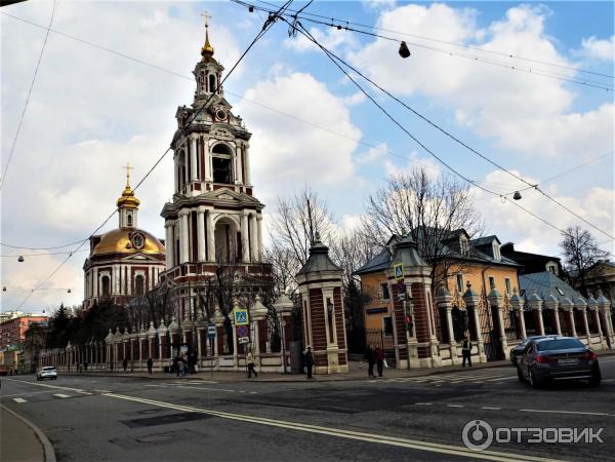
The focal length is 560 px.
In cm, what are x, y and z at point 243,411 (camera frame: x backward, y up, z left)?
(-1288, -417, 148)

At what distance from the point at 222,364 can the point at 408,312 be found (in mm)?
13663

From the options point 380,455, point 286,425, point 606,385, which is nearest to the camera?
point 380,455

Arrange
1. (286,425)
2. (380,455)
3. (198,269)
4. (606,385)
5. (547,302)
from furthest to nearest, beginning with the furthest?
(198,269), (547,302), (606,385), (286,425), (380,455)

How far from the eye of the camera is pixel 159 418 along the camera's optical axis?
12562 mm

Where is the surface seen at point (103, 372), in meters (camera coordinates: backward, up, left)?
(-59.03, -14.96, 21.71)

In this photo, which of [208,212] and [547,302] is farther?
[208,212]

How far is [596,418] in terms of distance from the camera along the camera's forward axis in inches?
361

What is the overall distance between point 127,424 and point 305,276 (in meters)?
16.8

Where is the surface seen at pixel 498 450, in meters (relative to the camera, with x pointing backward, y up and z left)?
(-7.30, -2.87, -2.51)

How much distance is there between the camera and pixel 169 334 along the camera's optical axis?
42625 millimetres

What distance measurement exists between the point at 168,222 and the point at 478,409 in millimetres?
56865

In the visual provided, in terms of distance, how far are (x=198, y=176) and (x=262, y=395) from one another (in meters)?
46.1

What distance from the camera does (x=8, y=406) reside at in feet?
65.4

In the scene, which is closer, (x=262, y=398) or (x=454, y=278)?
(x=262, y=398)

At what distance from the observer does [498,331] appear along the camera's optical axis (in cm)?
3312

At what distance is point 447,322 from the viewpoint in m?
30.5

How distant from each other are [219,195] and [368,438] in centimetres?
5349

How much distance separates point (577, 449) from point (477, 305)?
2520cm

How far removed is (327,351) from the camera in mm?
27078

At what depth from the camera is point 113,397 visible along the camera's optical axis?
774 inches

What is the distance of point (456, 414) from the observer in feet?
34.7
